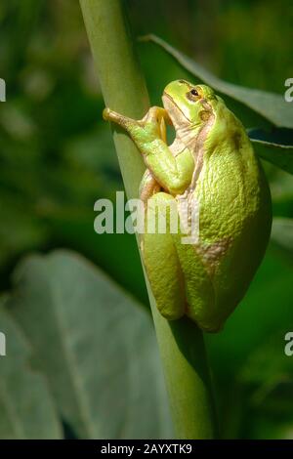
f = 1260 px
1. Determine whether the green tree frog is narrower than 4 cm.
yes
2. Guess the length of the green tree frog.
4.0 cm
